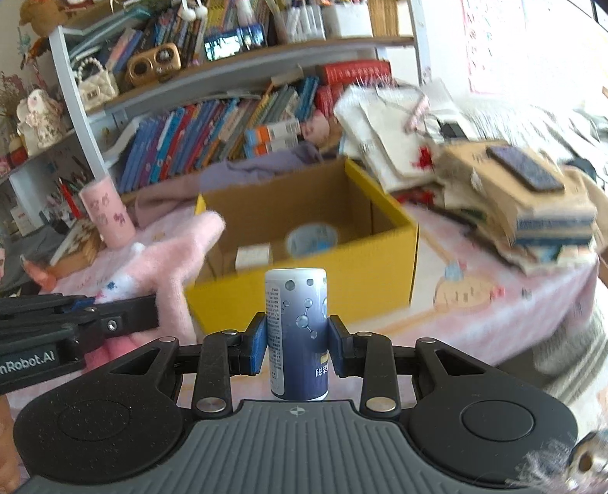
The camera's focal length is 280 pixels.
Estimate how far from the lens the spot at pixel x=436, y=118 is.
0.563 metres
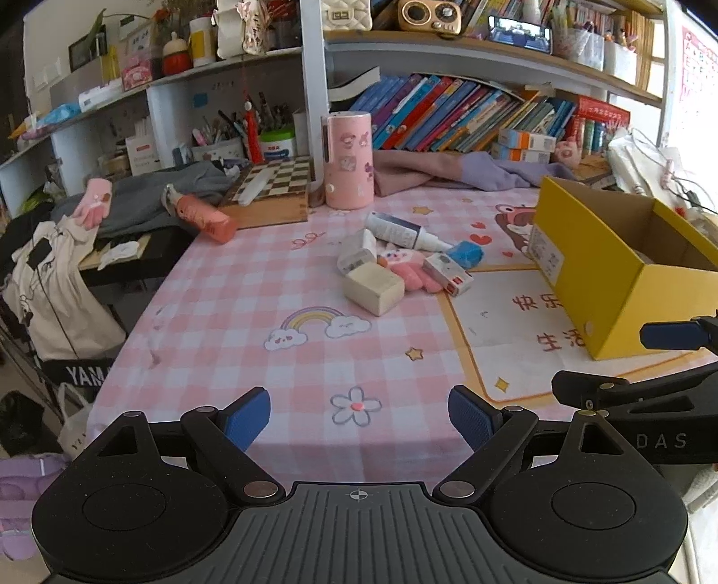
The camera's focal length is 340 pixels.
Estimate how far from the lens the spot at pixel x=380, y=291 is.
0.329 metres
